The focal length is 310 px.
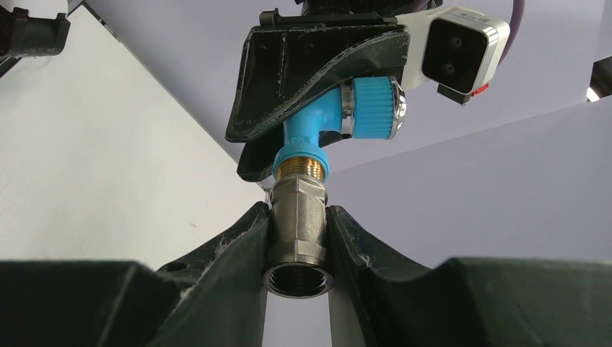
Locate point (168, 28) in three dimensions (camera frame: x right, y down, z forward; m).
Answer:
(-0.296, -0.314, 0.675)

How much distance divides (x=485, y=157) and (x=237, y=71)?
0.68 meters

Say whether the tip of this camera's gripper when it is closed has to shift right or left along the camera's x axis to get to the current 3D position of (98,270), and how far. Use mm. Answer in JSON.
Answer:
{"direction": "left", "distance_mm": 20}

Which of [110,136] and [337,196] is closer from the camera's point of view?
[110,136]

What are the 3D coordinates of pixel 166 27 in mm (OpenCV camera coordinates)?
(-300, -316, 674)

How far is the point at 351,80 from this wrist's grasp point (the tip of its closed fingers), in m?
0.09

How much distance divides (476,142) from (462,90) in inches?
29.52

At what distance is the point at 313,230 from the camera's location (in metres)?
0.12

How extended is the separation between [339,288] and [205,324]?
1.43 inches

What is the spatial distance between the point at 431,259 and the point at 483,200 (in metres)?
0.20

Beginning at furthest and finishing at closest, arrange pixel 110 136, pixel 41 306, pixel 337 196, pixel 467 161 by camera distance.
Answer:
pixel 337 196
pixel 467 161
pixel 110 136
pixel 41 306

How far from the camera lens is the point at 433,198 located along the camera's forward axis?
0.82 m

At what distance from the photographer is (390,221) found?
32.88 inches

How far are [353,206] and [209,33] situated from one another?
1.925 feet

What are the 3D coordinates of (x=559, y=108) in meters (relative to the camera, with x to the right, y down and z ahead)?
(0.668, -0.167, 0.802)

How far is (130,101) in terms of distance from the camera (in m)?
0.65

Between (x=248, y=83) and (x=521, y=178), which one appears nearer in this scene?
(x=248, y=83)

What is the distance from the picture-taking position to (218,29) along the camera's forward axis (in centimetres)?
67.4

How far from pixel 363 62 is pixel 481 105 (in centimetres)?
75.8

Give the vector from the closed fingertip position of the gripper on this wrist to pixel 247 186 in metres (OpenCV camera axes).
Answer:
(-0.175, 0.028, 0.830)

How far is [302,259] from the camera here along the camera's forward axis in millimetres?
105

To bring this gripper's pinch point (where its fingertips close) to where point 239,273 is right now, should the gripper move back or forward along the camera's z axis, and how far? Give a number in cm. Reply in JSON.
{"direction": "back", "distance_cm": 8.2}

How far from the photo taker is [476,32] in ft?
0.60

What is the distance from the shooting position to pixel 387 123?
18.0 centimetres

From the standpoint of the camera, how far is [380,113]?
17.8 centimetres

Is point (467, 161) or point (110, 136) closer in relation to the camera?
point (110, 136)

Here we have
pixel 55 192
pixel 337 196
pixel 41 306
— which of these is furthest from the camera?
pixel 337 196
